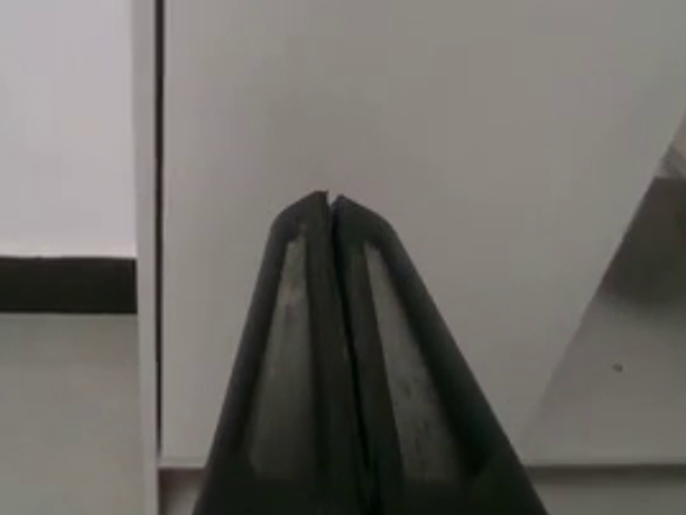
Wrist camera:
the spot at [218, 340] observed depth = 40.6 centimetres
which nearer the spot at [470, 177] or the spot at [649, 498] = the spot at [470, 177]
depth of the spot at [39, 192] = 64.1 centimetres
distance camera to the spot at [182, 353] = 40.7 centimetres
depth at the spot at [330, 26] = 30.3 centimetres
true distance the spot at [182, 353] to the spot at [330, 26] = 18.3 centimetres
